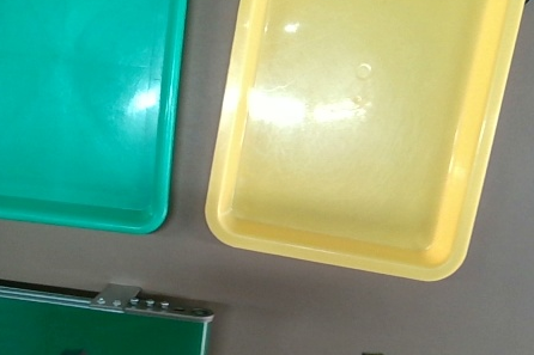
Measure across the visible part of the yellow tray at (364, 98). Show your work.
Real span ≈ 26.3 cm
Opposite edges: (229, 68), (498, 116)
Span in pixels = √((498 − 229)² + (116 − 68)²) = 273 px
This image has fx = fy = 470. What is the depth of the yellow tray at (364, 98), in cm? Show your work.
Depth = focal length × real span ÷ span in pixels = 470 × 26.3 ÷ 273 = 45.3 cm
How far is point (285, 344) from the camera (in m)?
0.502
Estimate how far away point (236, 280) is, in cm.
49.6
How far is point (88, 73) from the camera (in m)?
0.475
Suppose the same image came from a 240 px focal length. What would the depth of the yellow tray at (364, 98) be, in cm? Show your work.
Depth = focal length × real span ÷ span in pixels = 240 × 26.3 ÷ 273 = 23.1 cm
